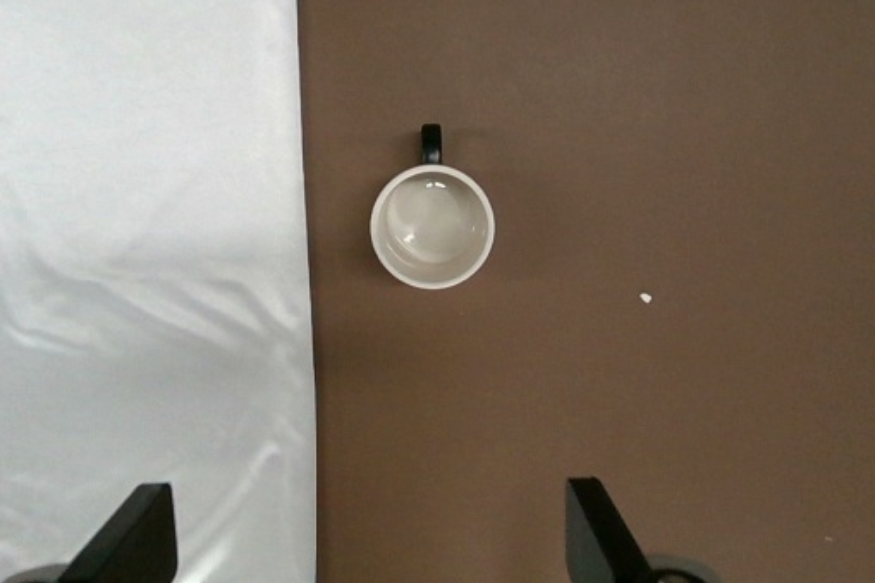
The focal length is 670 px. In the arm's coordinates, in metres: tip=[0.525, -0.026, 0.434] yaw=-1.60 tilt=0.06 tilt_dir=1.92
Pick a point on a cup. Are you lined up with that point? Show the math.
Cup: at (434, 227)
Spot straight below the gripper: (428, 247)
Gap right in the image ≈ 0.005 m
Gap up in the image ≈ 0.018 m
Image right, in the arm's axes = (cos(yaw), sin(yaw)) = (cos(-1.60), sin(-1.60)) = (-0.029, -1.000)
Image up, in the arm's axes = (-sin(yaw), cos(yaw)) = (1.000, -0.029)
Move = gap right × image right + gap up × image up = 0.005 × (-0.029, -1.000) + 0.018 × (1.000, -0.029) = (0.018, -0.006) m
Target = tip + move = (0.525, -0.026) + (0.018, -0.006) = (0.543, -0.032) m
Distance to move = √(0.018² + (-0.006)²) = 0.019 m
Lined up (within 0.02 m)? 0.019 < 0.02, so yes
